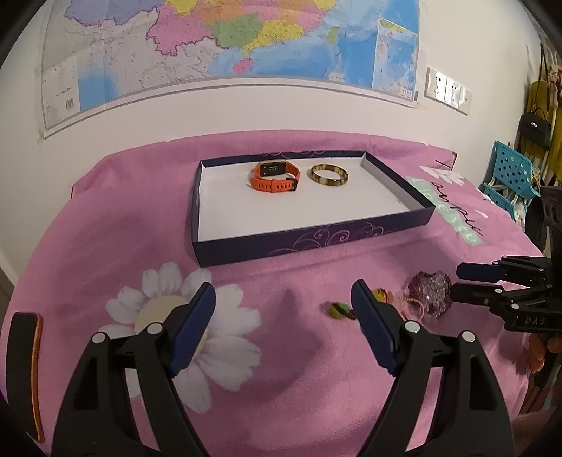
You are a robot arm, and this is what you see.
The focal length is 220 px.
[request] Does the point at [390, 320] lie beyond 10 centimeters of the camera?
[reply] no
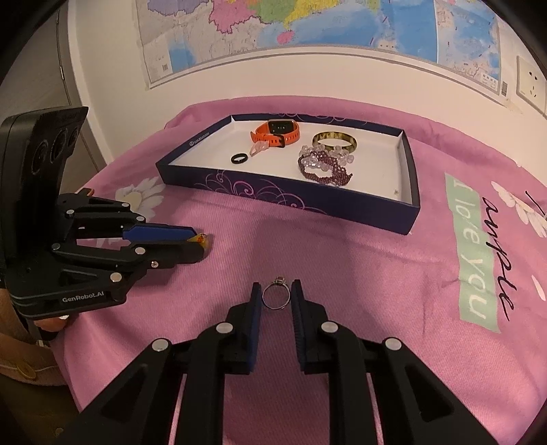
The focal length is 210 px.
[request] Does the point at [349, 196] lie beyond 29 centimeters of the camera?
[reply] no
